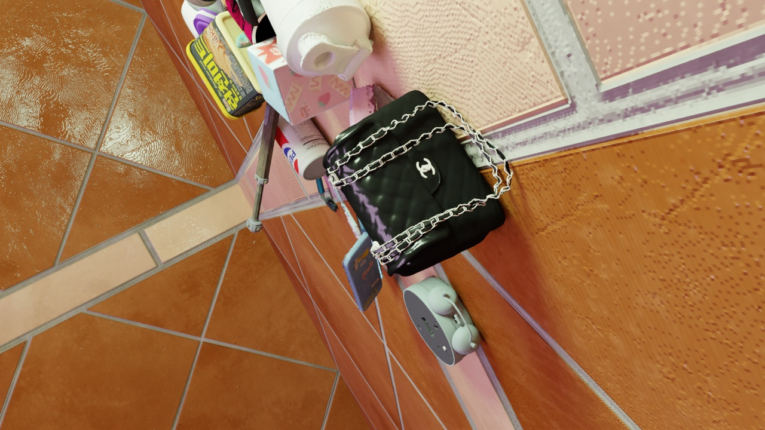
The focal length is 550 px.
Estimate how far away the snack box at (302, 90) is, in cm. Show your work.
Endpoints: (248, 46), (347, 100)
Actual size ≈ 14.0 cm
Size in the image = √((347 − 248)² + (100 − 46)²) = 113 px
Depth = focal length × actual size ÷ size in the image = 550 × 14.0 ÷ 113 = 68.1 cm
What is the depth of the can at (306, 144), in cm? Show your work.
Endpoints: (279, 117), (320, 178)
Actual size ≈ 12.4 cm
Size in the image = √((320 − 279)² + (178 − 117)²) = 73 px
Depth = focal length × actual size ÷ size in the image = 550 × 12.4 ÷ 73 = 93.4 cm
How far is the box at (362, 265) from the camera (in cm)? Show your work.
Endpoints: (362, 228), (363, 311)
Actual size ≈ 13.3 cm
Size in the image = √((363 − 362)² + (311 − 228)²) = 83 px
Depth = focal length × actual size ÷ size in the image = 550 × 13.3 ÷ 83 = 88.1 cm
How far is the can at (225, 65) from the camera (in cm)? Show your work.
Endpoints: (205, 28), (255, 109)
Actual size ≈ 14.1 cm
Size in the image = √((255 − 205)² + (109 − 28)²) = 95 px
Depth = focal length × actual size ÷ size in the image = 550 × 14.1 ÷ 95 = 81.6 cm
